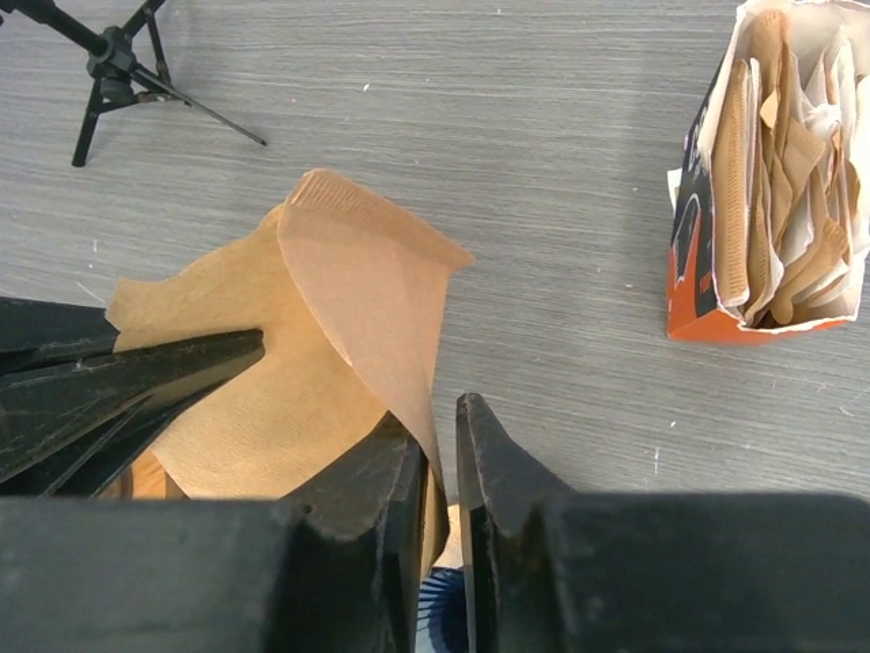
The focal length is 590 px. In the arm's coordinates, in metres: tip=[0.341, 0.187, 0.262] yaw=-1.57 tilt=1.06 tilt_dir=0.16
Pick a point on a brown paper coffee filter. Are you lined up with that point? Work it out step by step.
Brown paper coffee filter: pixel (280, 421)
Spot straight below the gripper: (550, 421)
Gap right in the picture ≈ -0.051 m
Gap up in the picture ≈ -0.003 m
Picture right, in the arm's axes = (cos(yaw), sin(yaw)) = (cos(-1.57), sin(-1.57)) = (0.001, -1.000)
Picture up, in the arm's axes = (-sin(yaw), cos(yaw)) = (1.000, 0.001)
Move = gap right × picture right + gap up × picture up = -0.051 × (0.001, -1.000) + (-0.003) × (1.000, 0.001) = (-0.003, 0.051) m
New position = tip + move = (0.341, 0.187) + (-0.003, 0.051) = (0.338, 0.238) m
Distance to move = √((-0.003)² + 0.051²) = 0.051 m
Lined up (within 0.02 m)? 0.051 ≥ 0.02, so no
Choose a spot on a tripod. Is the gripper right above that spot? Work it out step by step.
Tripod: pixel (117, 68)
Spot straight below the gripper: (550, 421)
Gap right in the picture ≈ -0.298 m
Gap up in the picture ≈ 0.258 m
Picture right, in the arm's axes = (cos(yaw), sin(yaw)) = (cos(-1.57), sin(-1.57)) = (0.001, -1.000)
Picture up, in the arm's axes = (-sin(yaw), cos(yaw)) = (1.000, 0.001)
Move = gap right × picture right + gap up × picture up = -0.298 × (0.001, -1.000) + 0.258 × (1.000, 0.001) = (0.258, 0.298) m
New position = tip + move = (0.341, 0.187) + (0.258, 0.298) = (0.599, 0.485) m
Distance to move = √(0.258² + 0.298²) = 0.394 m
Lined up (within 0.02 m)? 0.394 ≥ 0.02, so no
